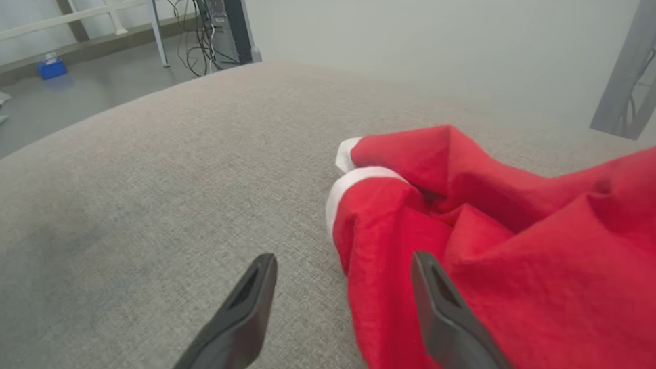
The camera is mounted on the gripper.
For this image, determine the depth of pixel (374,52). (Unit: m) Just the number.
0.813
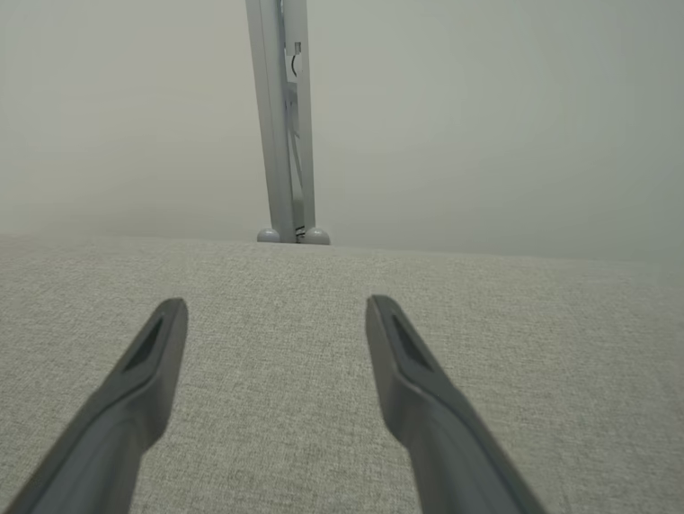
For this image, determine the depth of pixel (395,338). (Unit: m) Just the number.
0.090
